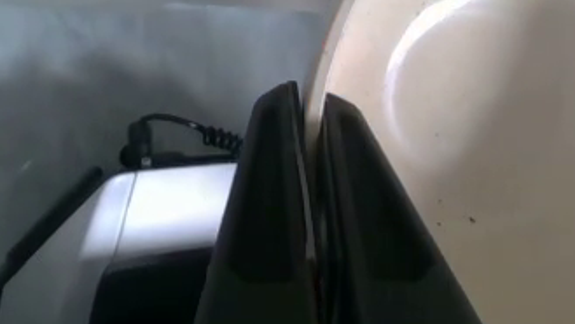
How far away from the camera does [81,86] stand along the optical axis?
2.485 ft

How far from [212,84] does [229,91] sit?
32 mm

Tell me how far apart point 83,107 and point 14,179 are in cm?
12.8

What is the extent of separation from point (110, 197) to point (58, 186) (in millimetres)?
233

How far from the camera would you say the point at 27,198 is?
73.5 centimetres

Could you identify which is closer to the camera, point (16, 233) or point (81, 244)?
point (81, 244)

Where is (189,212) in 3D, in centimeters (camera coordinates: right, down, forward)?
(-10.5, 5.4, 60.7)

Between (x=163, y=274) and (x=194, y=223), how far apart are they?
62 mm

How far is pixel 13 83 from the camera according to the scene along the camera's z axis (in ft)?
2.333

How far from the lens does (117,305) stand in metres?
0.587

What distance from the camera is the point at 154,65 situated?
2.662ft

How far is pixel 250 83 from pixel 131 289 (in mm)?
413

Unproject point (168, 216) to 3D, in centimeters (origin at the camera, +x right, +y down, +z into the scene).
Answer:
(-12.6, 5.6, 59.6)

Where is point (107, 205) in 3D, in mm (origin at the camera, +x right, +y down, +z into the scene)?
(-180, 43, 561)

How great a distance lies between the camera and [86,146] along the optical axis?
2.522 ft

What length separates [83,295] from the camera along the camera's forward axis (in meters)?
0.556

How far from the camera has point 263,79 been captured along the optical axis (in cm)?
90.7

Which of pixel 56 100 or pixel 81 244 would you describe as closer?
pixel 81 244

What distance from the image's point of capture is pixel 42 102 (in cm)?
73.3

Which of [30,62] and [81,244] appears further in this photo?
[30,62]

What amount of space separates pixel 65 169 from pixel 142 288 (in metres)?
0.251
